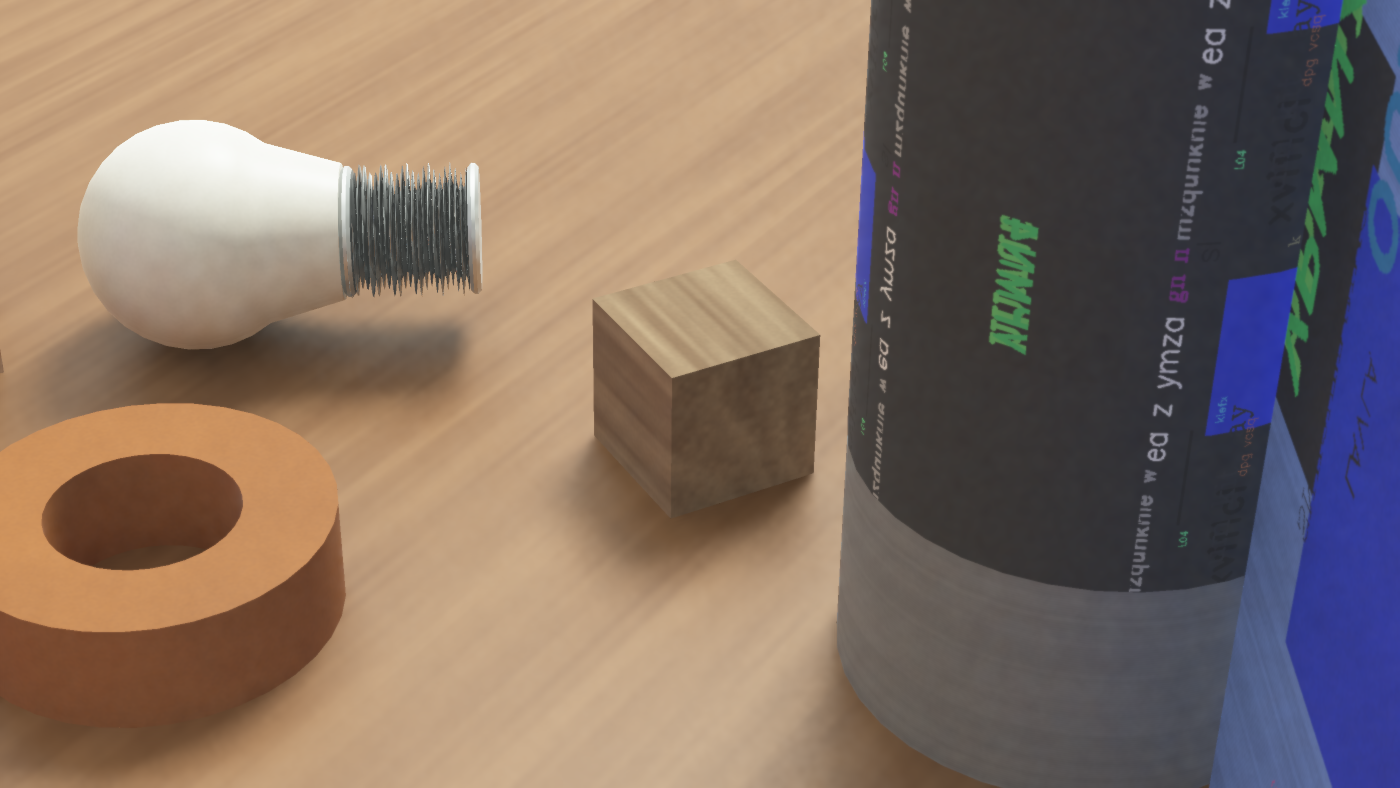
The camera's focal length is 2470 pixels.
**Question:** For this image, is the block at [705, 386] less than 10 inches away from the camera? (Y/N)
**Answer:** N

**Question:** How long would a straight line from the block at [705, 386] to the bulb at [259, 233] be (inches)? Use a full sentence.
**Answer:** The block at [705, 386] and the bulb at [259, 233] sit about 3.6 inches from each other.

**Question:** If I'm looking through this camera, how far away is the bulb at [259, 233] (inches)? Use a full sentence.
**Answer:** The camera's distance to the bulb at [259, 233] comes out to 17.8 inches.

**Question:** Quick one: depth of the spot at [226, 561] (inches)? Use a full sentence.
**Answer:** In this image, the depth of the spot at [226, 561] is roughly 15.3 inches.

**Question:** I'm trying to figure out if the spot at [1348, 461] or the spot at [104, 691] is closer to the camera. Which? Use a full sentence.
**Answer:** Weighing the spot at [1348, 461] against the spot at [104, 691] for camera distance, the nearer is the spot at [1348, 461].

